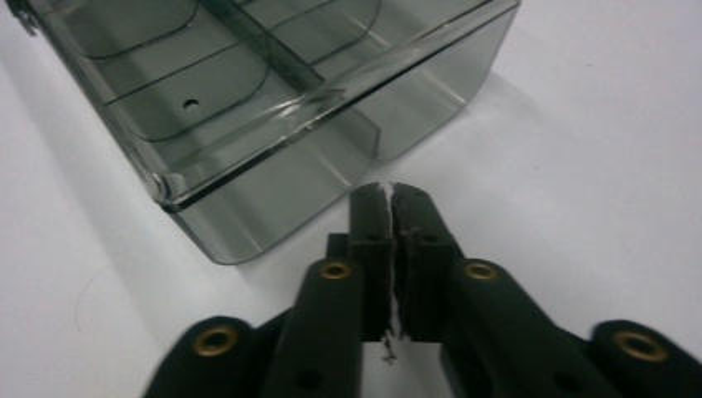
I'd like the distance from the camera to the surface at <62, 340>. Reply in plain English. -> From where the picture was taken, the surface at <62, 340> is about 0.101 m away.
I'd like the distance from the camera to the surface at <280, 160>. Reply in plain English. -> From where the picture was taken, the surface at <280, 160> is about 0.084 m away.
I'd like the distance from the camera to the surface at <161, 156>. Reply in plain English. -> From where the picture was taken, the surface at <161, 156> is about 0.131 m away.
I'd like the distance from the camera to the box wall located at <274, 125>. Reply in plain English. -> From where the picture was taken, the box wall located at <274, 125> is about 0.082 m away.
